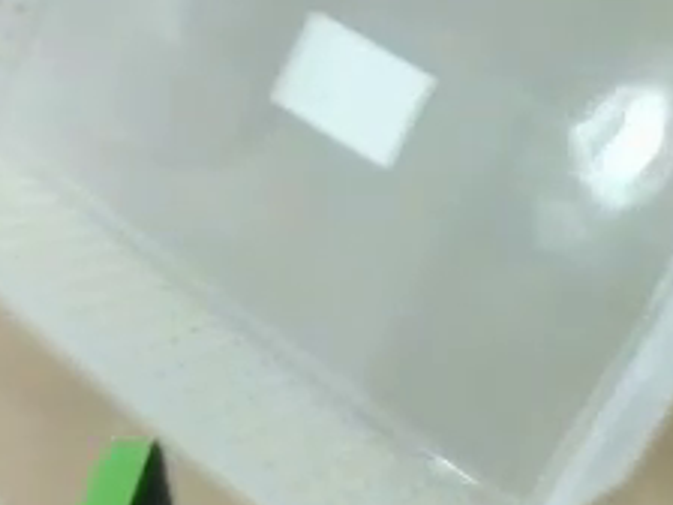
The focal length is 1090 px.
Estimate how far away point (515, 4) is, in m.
0.352
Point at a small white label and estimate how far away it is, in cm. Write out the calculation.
Location: (344, 85)
Opposite edges: (325, 134), (376, 46)
Apparent size = sqrt((376 - 325)^2 + (134 - 46)^2) = 102 px
True size ≈ 3.5 cm
Distance = focal length * true size / apparent size = 1090 * 3.5 / 102 = 37.4 cm
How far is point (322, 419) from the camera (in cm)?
35.6
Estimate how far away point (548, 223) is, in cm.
34.8
